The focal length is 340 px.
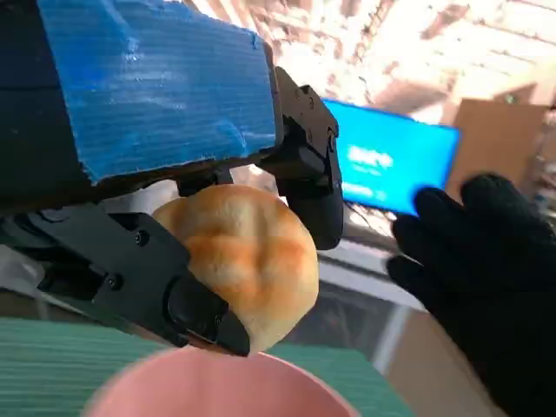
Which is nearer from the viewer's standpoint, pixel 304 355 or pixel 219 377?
pixel 219 377

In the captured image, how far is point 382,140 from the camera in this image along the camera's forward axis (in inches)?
47.28

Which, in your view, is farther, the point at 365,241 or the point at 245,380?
the point at 365,241

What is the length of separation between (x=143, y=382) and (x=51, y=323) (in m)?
0.24

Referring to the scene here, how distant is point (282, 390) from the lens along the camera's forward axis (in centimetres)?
30.4

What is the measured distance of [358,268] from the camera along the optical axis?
1120mm

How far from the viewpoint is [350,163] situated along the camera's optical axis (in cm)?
122.4

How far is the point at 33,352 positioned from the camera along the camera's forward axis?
350 mm

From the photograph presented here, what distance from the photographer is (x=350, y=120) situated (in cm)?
119.3

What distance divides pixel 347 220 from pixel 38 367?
44.96 inches

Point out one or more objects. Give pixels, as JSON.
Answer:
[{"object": "roll", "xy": [243, 261]}]

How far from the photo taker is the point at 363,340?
1.38 m

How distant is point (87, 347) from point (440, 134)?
119.1 cm

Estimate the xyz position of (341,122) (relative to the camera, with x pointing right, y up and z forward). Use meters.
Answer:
(0.228, 0.308, 1.195)

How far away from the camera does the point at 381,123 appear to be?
1.19 meters

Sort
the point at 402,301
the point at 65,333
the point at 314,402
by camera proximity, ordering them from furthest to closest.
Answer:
the point at 402,301
the point at 65,333
the point at 314,402

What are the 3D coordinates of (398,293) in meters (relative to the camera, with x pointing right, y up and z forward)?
(0.400, -0.272, 1.120)

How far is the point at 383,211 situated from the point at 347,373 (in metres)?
0.86
